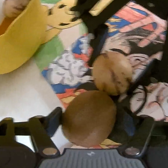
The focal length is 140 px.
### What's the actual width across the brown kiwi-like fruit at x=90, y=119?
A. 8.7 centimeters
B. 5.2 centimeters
B

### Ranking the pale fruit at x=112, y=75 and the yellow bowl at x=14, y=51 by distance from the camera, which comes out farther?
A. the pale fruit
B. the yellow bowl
B

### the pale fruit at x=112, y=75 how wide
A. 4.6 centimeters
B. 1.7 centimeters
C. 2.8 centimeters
A

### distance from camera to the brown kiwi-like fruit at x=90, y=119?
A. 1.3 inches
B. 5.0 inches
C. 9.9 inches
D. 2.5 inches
B

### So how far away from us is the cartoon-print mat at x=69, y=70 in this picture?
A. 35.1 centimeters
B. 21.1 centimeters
B

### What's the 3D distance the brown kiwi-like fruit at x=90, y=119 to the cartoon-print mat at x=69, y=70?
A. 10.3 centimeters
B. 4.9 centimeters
A

